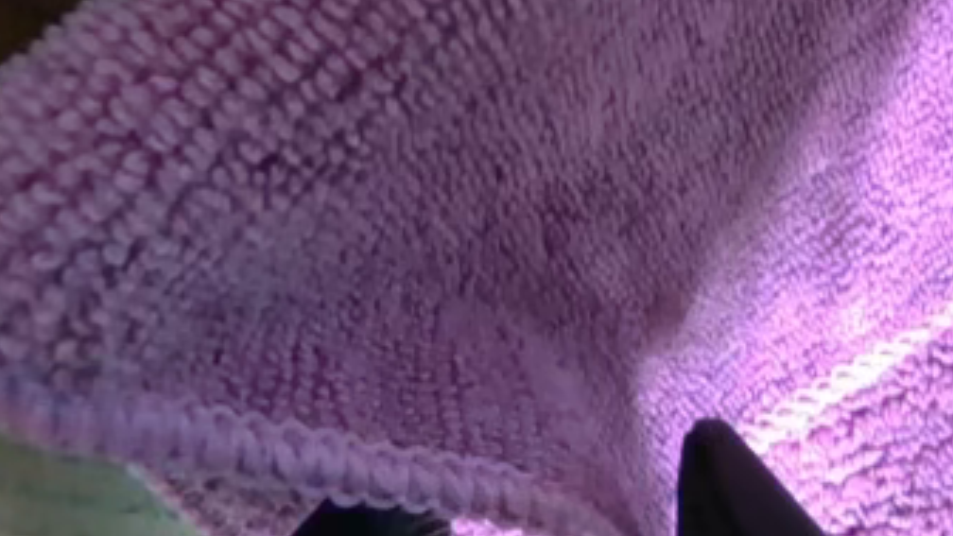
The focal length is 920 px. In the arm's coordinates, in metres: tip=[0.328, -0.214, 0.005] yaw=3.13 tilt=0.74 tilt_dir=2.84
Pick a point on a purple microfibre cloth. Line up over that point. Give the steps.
Purple microfibre cloth: pixel (758, 72)
Where the gripper would land: (545, 466)
Offset right in the picture ≈ 0.031 m
Offset up in the picture ≈ 0.034 m
Picture right, in the arm's axes = (cos(yaw), sin(yaw)) = (cos(3.13), sin(3.13)) = (-1.000, 0.012)
Picture up, in the arm's axes = (-sin(yaw), cos(yaw)) = (-0.012, -1.000)
Move = offset right × picture right + offset up × picture up = 0.031 × (-1.000, 0.012) + 0.034 × (-0.012, -1.000) = (-0.031, -0.034) m
Target = tip + move = (0.328, -0.214) + (-0.031, -0.034) = (0.297, -0.248) m
Distance to move = √((-0.031)² + (-0.034)²) = 0.046 m
Lined up to begin with (within 0.02 m)? 0.046 ≥ 0.02, so no
